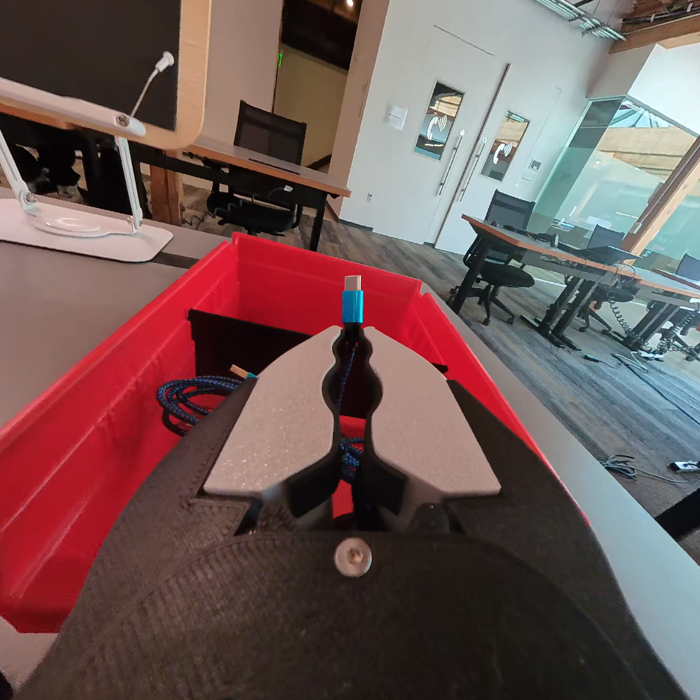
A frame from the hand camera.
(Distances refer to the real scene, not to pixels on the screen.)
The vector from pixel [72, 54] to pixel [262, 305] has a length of 0.335 m.
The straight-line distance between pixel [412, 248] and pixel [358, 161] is 1.414 m.
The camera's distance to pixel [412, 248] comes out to 4.577 m.
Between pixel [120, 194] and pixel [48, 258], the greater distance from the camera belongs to pixel [120, 194].
